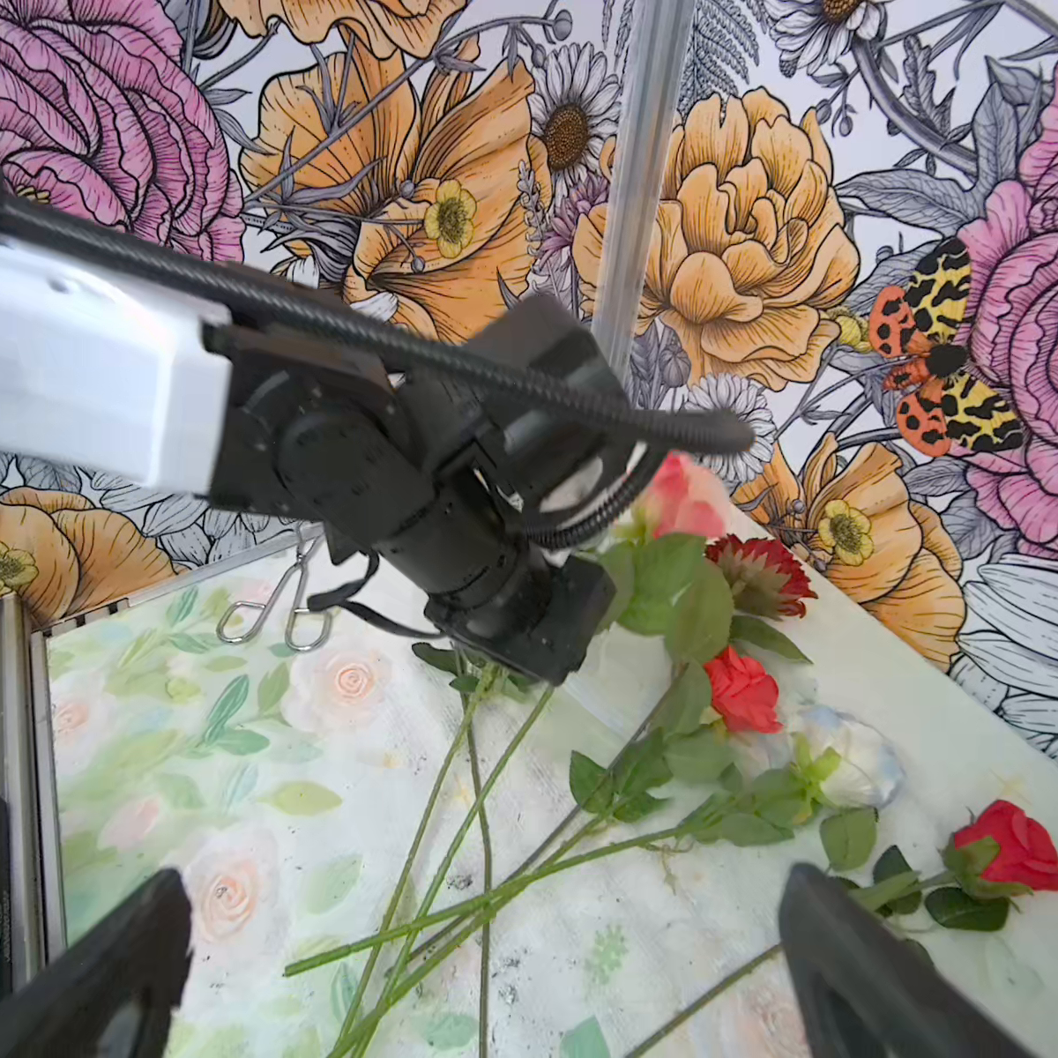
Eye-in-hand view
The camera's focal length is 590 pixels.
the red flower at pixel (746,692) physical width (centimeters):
5.0
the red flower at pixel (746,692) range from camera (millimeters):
464
